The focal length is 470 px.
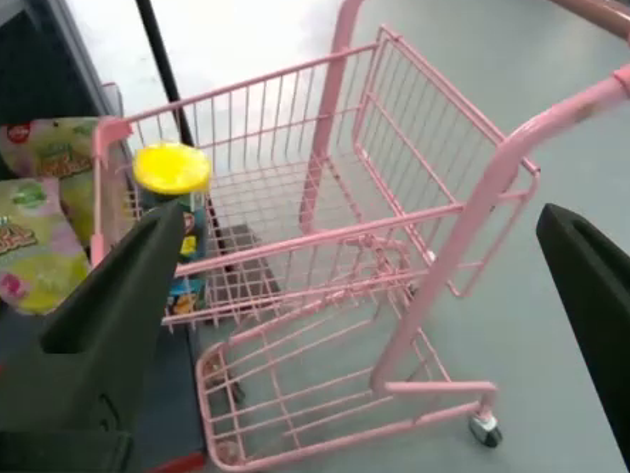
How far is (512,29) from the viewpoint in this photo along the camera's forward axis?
8.056ft

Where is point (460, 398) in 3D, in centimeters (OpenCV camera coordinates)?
(36.2, 40.2, 115.0)

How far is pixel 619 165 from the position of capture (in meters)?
1.726

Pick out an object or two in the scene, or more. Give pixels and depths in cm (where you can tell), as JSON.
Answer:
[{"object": "cart", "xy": [439, 220]}, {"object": "yellow-lidded can", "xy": [170, 178], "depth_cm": 41.7}]

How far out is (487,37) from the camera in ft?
7.897

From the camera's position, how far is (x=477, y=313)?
135.6 centimetres

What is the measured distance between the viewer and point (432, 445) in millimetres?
1124

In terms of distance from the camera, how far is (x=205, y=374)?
1.070 m

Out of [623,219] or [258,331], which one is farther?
[623,219]

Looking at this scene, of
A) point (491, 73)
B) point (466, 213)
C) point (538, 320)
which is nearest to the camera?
point (466, 213)

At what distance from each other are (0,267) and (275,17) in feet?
7.329

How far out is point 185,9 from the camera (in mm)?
2543

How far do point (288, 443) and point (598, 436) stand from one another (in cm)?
75.1

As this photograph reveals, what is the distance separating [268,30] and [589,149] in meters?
1.620

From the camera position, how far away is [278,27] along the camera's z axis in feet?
7.971

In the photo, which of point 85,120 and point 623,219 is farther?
point 623,219

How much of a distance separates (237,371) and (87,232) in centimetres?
57.7

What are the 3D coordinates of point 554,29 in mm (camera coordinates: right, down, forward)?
(1284, -1113, 2457)
